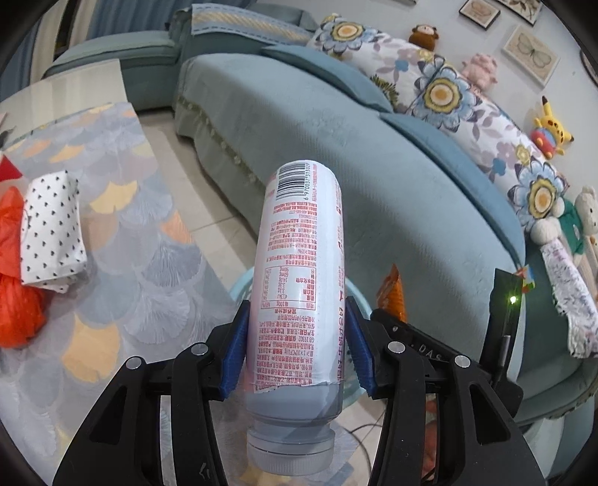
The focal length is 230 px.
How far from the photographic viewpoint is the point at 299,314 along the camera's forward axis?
0.091m

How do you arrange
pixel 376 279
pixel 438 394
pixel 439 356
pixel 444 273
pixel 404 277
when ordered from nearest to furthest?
pixel 438 394 < pixel 439 356 < pixel 444 273 < pixel 404 277 < pixel 376 279

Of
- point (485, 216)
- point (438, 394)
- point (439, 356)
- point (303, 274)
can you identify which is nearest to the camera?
point (438, 394)

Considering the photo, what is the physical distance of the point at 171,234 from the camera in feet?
0.583

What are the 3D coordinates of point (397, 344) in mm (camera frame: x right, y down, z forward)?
(38, 37, 77)

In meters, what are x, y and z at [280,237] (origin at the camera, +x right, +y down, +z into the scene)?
(-0.009, -0.005, 0.111)

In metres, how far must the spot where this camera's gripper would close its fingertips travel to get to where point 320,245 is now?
0.043

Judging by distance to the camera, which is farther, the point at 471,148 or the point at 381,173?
the point at 471,148

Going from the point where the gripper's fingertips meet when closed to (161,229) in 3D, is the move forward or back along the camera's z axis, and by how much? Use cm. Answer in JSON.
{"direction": "forward", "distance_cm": 4.5}

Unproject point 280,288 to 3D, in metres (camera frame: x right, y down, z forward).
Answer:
(-0.008, 0.017, 0.098)

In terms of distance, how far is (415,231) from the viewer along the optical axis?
14.12 inches

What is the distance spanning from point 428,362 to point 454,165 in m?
0.697

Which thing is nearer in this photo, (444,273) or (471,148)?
(444,273)

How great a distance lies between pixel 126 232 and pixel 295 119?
0.407 metres

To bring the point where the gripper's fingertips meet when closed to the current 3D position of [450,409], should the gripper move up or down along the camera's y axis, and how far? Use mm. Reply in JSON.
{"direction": "down", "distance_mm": 18}

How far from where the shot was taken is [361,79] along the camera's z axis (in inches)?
26.76

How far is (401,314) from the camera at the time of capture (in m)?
0.212

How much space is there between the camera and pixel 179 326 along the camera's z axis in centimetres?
13.9

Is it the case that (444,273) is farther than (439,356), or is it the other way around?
(444,273)

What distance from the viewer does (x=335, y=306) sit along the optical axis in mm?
99

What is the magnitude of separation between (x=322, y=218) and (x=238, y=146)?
56.8 centimetres

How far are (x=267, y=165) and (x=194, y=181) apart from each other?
15.39 inches

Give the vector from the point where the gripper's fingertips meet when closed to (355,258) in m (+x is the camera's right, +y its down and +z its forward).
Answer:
(0.115, -0.012, 0.330)

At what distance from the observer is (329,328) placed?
3.64 inches

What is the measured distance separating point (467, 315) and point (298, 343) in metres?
0.390

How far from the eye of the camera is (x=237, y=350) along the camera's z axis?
0.274 ft

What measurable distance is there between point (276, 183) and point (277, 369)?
102mm
